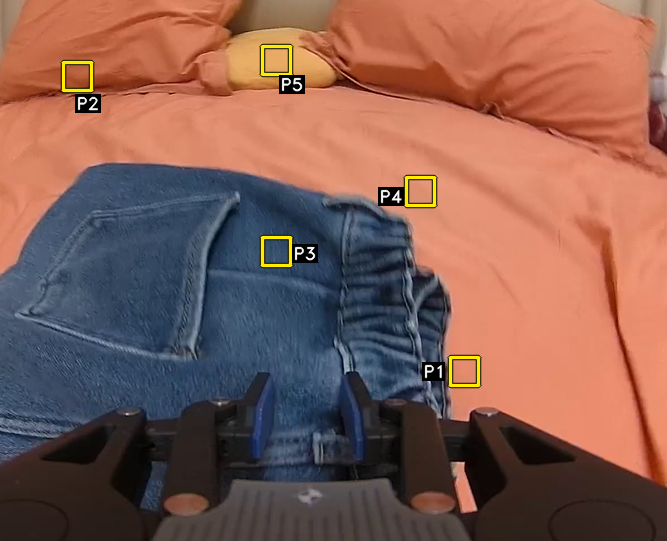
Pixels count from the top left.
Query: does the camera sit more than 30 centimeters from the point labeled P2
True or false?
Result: true
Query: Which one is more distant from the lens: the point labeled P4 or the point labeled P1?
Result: the point labeled P4
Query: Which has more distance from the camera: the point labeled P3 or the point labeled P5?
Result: the point labeled P5
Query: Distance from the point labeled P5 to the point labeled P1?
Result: 60.8 centimeters
